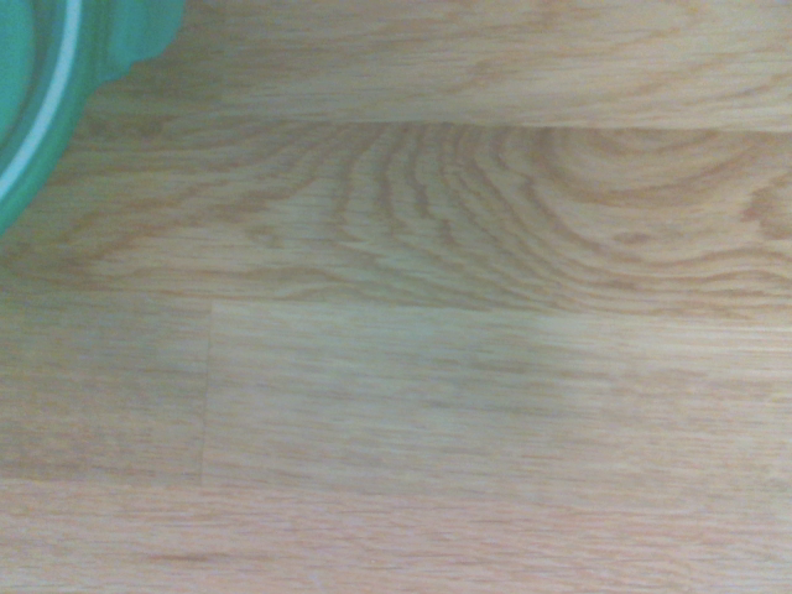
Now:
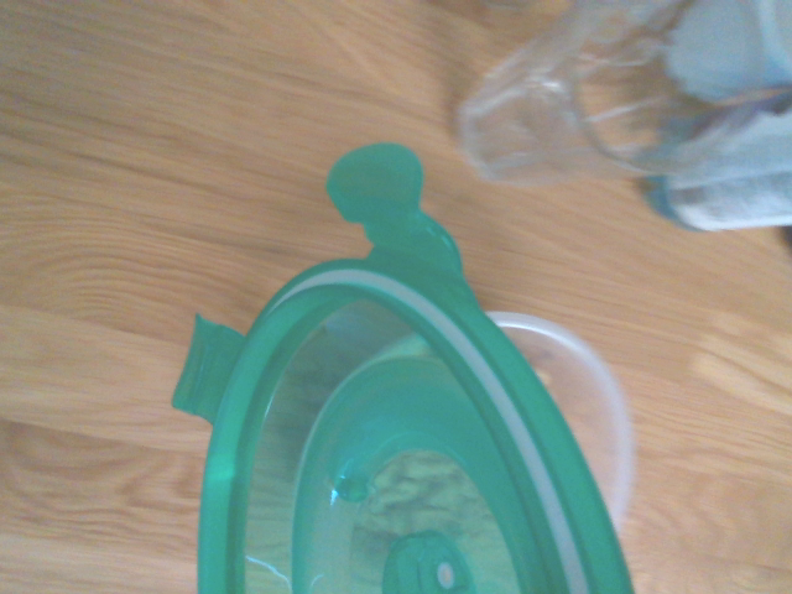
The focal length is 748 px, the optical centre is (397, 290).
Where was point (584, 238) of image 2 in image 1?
out of view
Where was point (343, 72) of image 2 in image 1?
out of view
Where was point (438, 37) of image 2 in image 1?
out of view
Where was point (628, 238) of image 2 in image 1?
out of view
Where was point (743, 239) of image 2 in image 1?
out of view
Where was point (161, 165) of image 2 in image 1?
out of view
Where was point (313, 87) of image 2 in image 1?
out of view
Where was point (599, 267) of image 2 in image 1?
out of view
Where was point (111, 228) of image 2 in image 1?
out of view
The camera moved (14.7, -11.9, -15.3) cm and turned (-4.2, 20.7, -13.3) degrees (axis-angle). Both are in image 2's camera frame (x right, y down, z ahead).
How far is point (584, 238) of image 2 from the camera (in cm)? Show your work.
In image 1: out of view, so can't triangulate
Depth ~ 43.1 cm
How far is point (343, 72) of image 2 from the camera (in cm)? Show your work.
In image 1: out of view, so can't triangulate
Depth ~ 39.6 cm
